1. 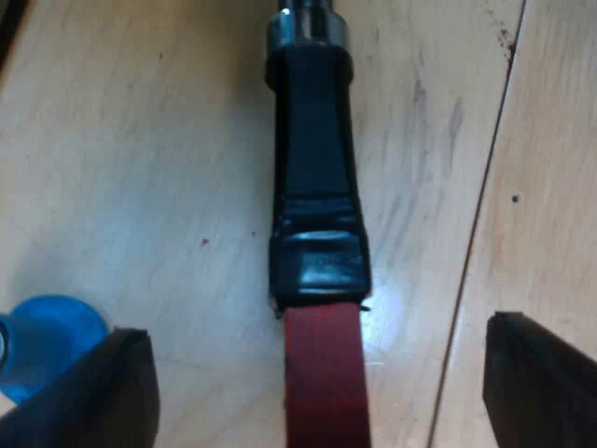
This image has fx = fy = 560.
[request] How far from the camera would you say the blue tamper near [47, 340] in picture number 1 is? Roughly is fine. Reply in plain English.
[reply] Close to 224 millimeters.
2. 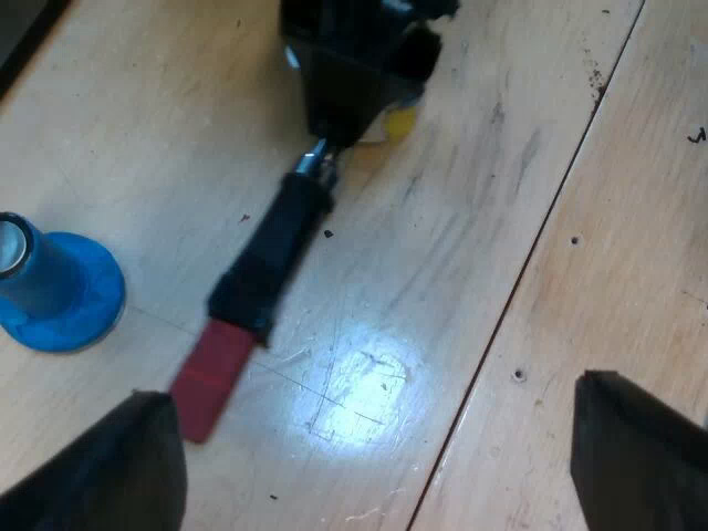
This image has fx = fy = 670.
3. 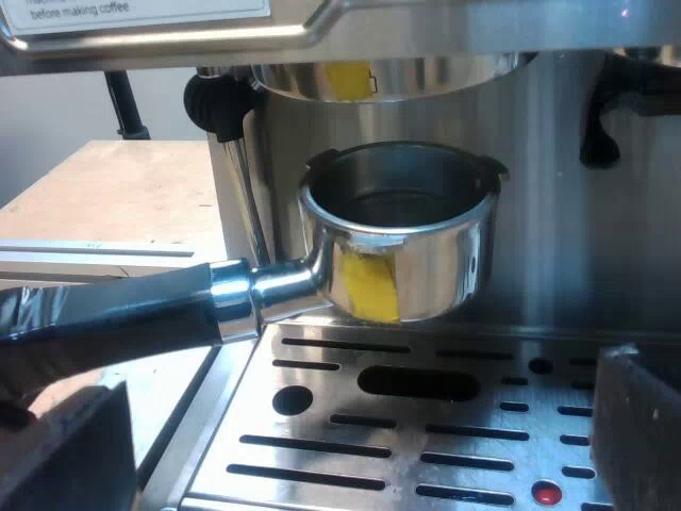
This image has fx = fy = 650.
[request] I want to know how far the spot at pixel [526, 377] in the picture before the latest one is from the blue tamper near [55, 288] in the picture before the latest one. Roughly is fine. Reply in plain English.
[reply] approx 196 millimeters
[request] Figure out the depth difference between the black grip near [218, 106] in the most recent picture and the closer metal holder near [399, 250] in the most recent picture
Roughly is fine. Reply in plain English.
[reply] By about 98 millimeters.
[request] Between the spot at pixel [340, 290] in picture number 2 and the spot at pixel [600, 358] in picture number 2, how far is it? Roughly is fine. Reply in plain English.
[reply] My estimate is 121 millimeters.
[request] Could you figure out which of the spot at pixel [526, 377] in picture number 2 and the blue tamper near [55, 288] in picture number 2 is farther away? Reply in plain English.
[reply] The spot at pixel [526, 377] in picture number 2 is further.
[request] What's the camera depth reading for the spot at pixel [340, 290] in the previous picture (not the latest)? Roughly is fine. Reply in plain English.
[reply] 302 millimeters.
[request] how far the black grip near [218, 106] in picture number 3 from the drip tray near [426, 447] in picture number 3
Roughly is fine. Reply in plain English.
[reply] Around 167 millimeters.
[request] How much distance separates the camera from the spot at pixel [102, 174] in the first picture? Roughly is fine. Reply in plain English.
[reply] Around 280 millimeters.
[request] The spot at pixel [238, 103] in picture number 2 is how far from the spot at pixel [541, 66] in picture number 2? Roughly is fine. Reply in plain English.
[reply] roughly 152 millimeters
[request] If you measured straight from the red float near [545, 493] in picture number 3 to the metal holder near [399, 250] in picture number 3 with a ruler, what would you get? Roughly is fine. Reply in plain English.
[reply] Best guess: 126 millimeters.
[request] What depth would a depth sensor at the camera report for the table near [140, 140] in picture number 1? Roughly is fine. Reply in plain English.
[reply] Around 284 millimeters.
